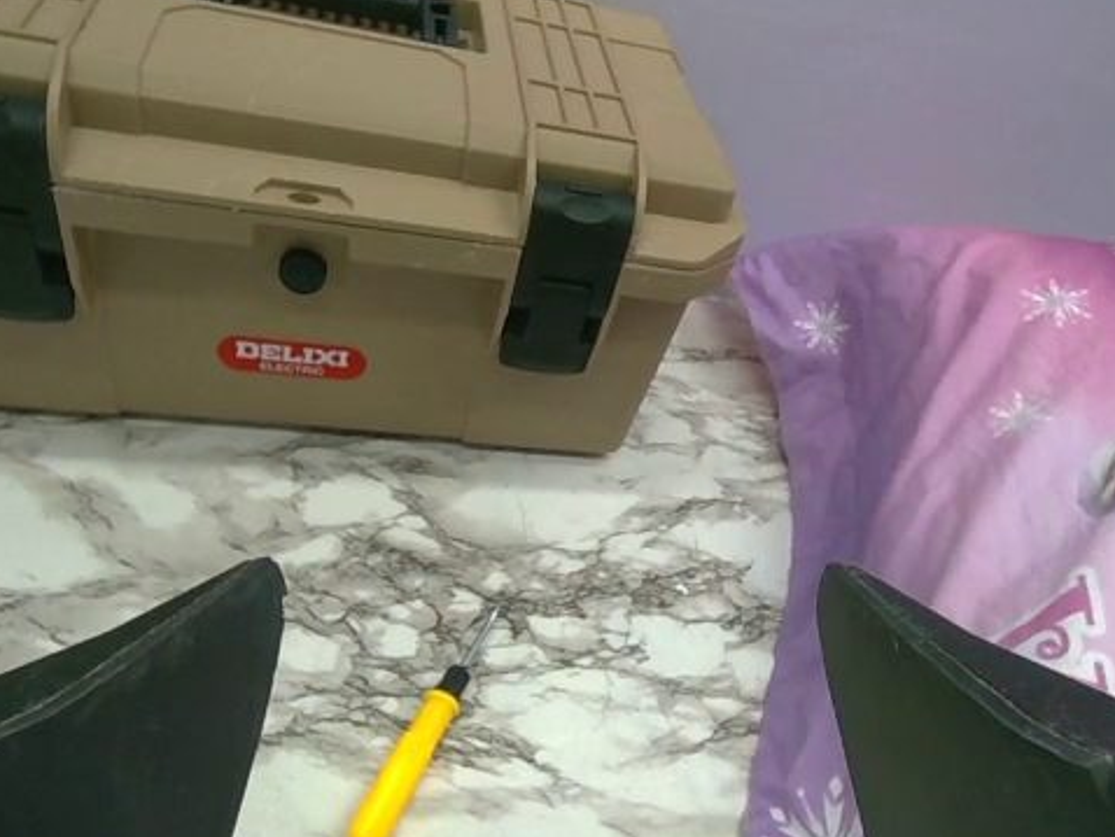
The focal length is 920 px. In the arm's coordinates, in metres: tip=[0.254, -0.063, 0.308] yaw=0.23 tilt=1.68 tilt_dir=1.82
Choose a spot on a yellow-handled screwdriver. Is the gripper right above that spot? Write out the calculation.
Yellow-handled screwdriver: pixel (388, 796)
Going straight down, the gripper lands: below the image
Gap right in the image ≈ -0.017 m
Gap up in the image ≈ 0.097 m
Image right, in the arm's axes = (cos(yaw), sin(yaw)) = (cos(0.23), sin(0.23)) = (0.974, 0.228)
Image up, in the arm's axes = (-sin(yaw), cos(yaw)) = (-0.228, 0.974)
Move = gap right × image right + gap up × image up = -0.017 × (0.974, 0.228) + 0.097 × (-0.228, 0.974) = (-0.039, 0.091) m
New position = tip + move = (0.254, -0.063) + (-0.039, 0.091) = (0.215, 0.028) m
Length of the move = √((-0.039)² + 0.091²) = 0.099 m
Lined up (within 0.02 m)? 0.099 ≥ 0.02, so no
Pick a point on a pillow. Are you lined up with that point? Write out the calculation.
Pillow: pixel (1062, 439)
Going straight down, the gripper lands: below the image
Gap right in the image ≈ 0.289 m
Gap up in the image ≈ 0.253 m
Image right, in the arm's axes = (cos(yaw), sin(yaw)) = (cos(0.23), sin(0.23)) = (0.974, 0.228)
Image up, in the arm's axes = (-sin(yaw), cos(yaw)) = (-0.228, 0.974)
Move = gap right × image right + gap up × image up = 0.289 × (0.974, 0.228) + 0.253 × (-0.228, 0.974) = (0.224, 0.312) m
New position = tip + move = (0.254, -0.063) + (0.224, 0.312) = (0.478, 0.249) m
Length of the move = √(0.224² + 0.312²) = 0.384 m
Lined up (within 0.02 m)? 0.384 ≥ 0.02, so no
